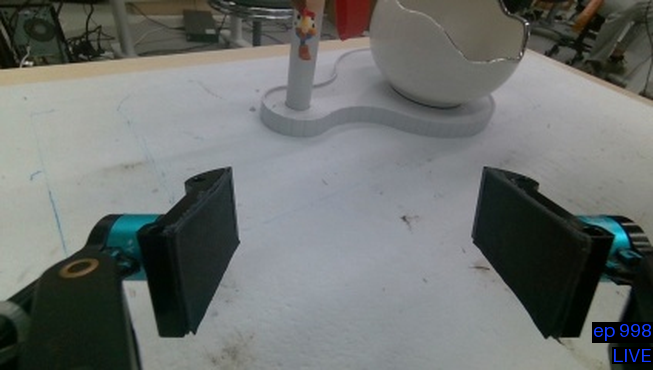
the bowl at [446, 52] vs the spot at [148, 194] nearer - the spot at [148, 194]
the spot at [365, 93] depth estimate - 12.1 inches
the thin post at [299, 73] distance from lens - 9.8 inches
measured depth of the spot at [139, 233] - 2.6 inches
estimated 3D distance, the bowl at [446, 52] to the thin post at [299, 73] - 4.4 inches
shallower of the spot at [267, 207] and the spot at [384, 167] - the spot at [267, 207]
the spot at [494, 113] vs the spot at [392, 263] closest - the spot at [392, 263]
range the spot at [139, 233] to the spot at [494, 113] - 15.0 inches
